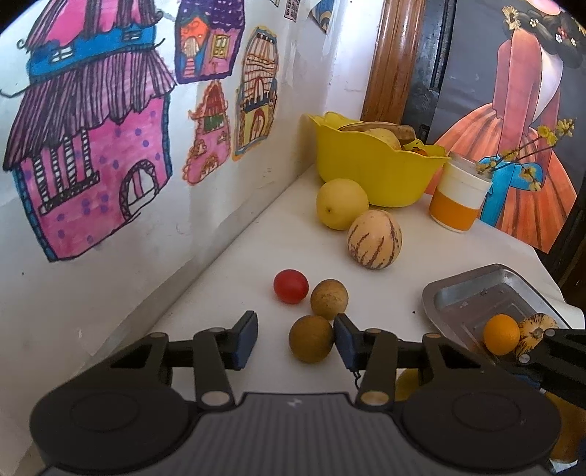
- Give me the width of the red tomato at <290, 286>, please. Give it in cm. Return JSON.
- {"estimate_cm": 2.5}
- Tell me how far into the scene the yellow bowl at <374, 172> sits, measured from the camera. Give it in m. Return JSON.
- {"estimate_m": 0.311}
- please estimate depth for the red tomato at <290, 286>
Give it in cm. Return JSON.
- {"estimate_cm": 18.7}
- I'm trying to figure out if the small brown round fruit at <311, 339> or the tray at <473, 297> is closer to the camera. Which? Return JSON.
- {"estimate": "small brown round fruit"}
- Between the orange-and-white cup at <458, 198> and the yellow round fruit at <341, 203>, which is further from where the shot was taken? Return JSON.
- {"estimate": "orange-and-white cup"}
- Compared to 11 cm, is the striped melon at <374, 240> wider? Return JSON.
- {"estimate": false}
